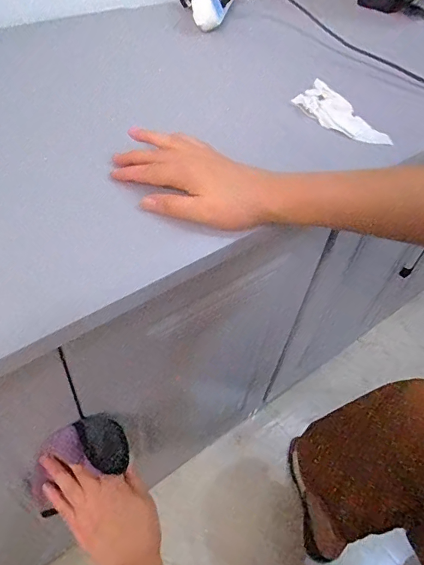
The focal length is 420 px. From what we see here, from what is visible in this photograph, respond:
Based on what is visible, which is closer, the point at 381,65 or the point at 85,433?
the point at 85,433

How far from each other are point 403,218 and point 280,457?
79.4cm

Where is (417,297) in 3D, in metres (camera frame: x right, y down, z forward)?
(0.543, 0.038, 1.155)

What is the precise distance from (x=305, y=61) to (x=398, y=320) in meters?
0.78

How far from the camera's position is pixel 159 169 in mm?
376

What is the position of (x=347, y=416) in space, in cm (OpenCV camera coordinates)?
(22.3, 22.0, 72.3)

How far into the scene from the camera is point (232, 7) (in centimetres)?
74.7

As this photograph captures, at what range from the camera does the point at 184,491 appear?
2.936 ft

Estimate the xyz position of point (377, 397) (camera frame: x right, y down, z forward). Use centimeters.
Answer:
(25.1, 17.4, 66.5)

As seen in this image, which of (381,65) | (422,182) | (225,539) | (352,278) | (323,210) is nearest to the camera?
(422,182)

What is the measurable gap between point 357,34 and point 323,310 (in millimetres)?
693

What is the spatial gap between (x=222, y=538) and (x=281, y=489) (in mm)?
164

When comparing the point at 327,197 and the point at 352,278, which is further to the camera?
the point at 352,278

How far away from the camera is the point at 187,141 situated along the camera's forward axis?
0.40 meters

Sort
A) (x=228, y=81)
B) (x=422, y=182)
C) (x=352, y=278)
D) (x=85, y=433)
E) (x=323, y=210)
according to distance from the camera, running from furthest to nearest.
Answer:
1. (x=352, y=278)
2. (x=228, y=81)
3. (x=85, y=433)
4. (x=323, y=210)
5. (x=422, y=182)

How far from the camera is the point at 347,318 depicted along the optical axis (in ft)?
3.97

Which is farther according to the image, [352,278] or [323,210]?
[352,278]

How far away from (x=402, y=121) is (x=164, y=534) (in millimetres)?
863

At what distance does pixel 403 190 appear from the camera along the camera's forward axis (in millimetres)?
322

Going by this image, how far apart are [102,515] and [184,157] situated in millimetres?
378

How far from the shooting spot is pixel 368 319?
1211 mm

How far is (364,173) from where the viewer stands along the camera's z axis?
329 millimetres

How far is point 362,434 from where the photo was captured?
704 millimetres
